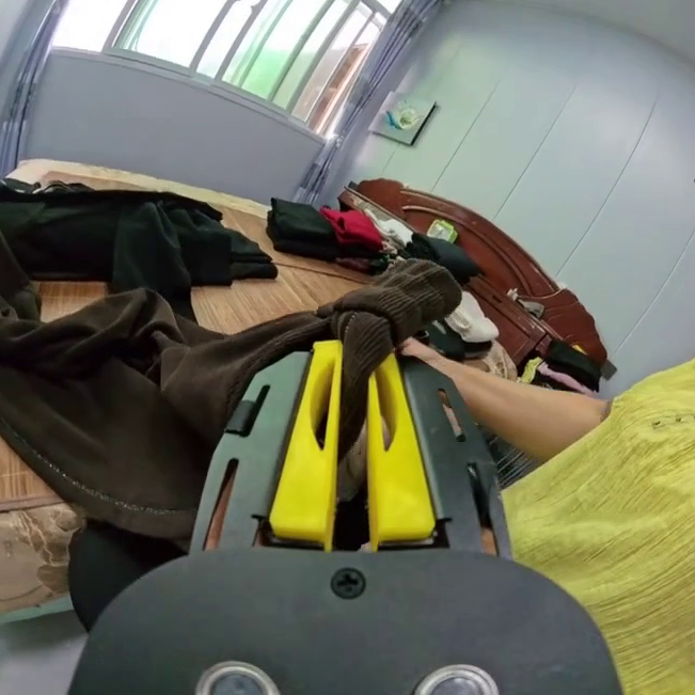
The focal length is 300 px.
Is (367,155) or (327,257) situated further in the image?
(367,155)

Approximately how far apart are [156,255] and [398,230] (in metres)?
1.469

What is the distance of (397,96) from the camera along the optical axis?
7.928ft

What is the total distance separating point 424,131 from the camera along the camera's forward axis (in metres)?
2.297

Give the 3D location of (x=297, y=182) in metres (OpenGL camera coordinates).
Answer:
(-0.519, 1.712, -2.832)

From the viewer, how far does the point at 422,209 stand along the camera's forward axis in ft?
7.514

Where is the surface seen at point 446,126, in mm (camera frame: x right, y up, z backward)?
(868, 1929, -2141)

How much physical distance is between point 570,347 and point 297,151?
9.300ft

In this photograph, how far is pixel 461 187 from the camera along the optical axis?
212.2 cm

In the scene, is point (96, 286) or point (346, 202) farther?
point (346, 202)

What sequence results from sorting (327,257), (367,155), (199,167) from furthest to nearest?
(367,155)
(199,167)
(327,257)

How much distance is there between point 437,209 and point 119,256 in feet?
7.323

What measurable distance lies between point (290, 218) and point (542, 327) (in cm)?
158.9

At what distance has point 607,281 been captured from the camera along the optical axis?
148.5 centimetres

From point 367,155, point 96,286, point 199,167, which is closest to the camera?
point 96,286

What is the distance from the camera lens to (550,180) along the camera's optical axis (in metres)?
1.655

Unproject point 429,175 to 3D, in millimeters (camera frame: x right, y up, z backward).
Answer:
(711, 1484, -2311)

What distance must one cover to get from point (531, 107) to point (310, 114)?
80.55 inches

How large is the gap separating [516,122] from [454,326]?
1.872m

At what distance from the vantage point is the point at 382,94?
8.085 ft

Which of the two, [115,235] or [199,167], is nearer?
[115,235]

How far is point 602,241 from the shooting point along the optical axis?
1477 millimetres

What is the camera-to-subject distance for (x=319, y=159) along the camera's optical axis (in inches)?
108.83
